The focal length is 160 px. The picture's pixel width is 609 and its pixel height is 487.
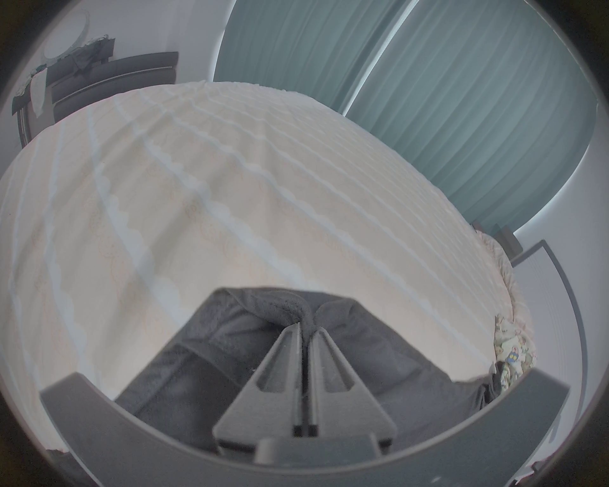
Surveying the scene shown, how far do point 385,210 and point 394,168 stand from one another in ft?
1.164

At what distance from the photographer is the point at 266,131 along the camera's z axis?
26.7cm

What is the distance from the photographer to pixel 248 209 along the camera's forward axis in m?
0.151

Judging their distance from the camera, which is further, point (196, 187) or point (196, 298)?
point (196, 187)

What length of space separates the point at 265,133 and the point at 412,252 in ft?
1.057

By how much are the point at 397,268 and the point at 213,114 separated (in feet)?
1.361

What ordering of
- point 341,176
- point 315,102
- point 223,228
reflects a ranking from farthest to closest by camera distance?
point 315,102
point 341,176
point 223,228

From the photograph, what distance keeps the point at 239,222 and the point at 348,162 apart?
0.956 feet

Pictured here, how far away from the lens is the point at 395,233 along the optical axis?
239 mm

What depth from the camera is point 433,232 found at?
0.331m

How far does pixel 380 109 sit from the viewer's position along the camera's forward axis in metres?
0.920

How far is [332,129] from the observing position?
469 mm

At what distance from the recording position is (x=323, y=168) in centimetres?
25.9

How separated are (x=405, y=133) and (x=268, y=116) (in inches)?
45.08

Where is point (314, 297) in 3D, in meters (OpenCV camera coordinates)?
(0.009, 0.042, 0.126)

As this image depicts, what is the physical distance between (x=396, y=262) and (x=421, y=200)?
36.9cm

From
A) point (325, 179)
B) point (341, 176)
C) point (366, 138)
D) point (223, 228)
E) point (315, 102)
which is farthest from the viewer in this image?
point (315, 102)

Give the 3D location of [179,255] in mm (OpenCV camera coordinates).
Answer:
(-91, 9, 103)

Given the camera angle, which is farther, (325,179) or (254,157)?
(325,179)

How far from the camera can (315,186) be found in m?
0.218

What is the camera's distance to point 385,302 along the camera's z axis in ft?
0.505

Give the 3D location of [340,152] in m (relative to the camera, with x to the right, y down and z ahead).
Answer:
(0.084, -0.208, 0.345)
